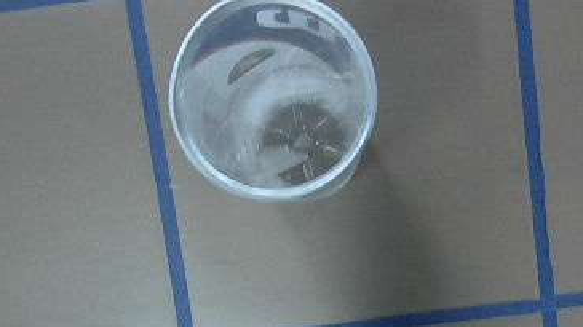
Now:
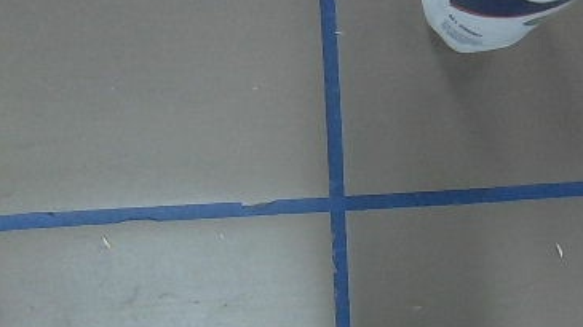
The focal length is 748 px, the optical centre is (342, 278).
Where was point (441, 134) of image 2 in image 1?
[287, 274]
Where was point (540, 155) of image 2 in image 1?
[389, 287]
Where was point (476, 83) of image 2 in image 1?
[317, 222]
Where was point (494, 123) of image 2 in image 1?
[339, 260]
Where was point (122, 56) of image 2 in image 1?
out of view
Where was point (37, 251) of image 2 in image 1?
out of view
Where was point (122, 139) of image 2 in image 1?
out of view
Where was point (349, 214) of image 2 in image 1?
out of view
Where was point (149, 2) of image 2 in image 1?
out of view
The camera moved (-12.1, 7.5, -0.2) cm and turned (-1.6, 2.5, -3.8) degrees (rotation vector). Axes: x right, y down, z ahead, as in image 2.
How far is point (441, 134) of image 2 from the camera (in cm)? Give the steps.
Match in image 1: (287, 274)
Lens distortion: small
Without the rotation = (287, 274) rotated by (1.6, -2.5, 3.8) degrees = (255, 248)
Parallax in x = 255 - 441 = -186 px
Pixels from centre = 255 - 342 = -87 px
Depth = (focal length * move right - pixels from centre * move ahead) / parallax = (748 * (-12.1) - (-87) * (-0.2)) / (-186) = (-9050.8 - 17.4) / (-186) = -9068.2 / (-186) = 48.8 cm
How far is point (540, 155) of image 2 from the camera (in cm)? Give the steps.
Match in image 1: (389, 287)
Lens distortion: small
Without the rotation = (389, 287) rotated by (1.6, -2.5, 3.8) degrees = (356, 268)
Parallax in x = 356 - 540 = -184 px
Pixels from centre = 356 - 342 = 14 px
Depth = (focal length * move right - pixels from centre * move ahead) / parallax = (748 * (-12.1) - 14 * (-0.2)) / (-184) = (-9050.8 - (-2.8)) / (-184) = -9048 / (-184) = 49.2 cm
